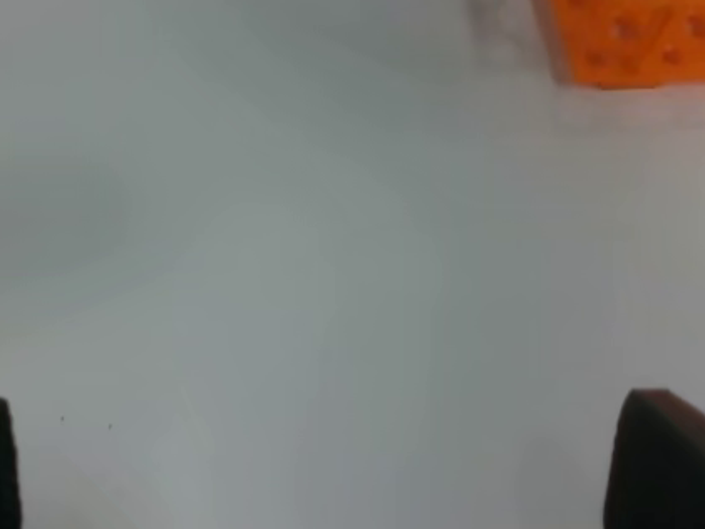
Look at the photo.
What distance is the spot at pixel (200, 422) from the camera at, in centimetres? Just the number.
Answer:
34.0
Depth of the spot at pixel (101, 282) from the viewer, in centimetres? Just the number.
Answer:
35.9
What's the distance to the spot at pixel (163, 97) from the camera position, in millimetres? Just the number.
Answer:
403
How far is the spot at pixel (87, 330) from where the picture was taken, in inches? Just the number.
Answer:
13.7
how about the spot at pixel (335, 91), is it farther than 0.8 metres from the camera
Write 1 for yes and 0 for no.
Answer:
0
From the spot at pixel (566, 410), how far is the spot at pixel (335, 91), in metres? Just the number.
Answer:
0.157
